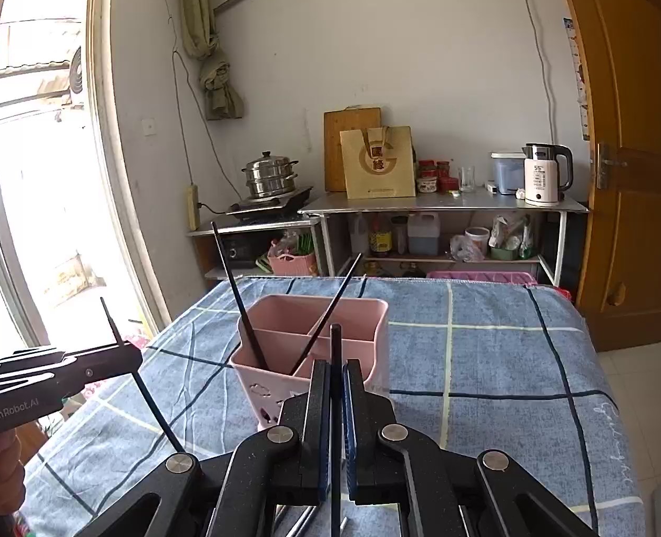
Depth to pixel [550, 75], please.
roughly 1112 millimetres

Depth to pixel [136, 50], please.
roughly 1084 millimetres

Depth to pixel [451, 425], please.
roughly 305 millimetres

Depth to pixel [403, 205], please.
roughly 1253 millimetres

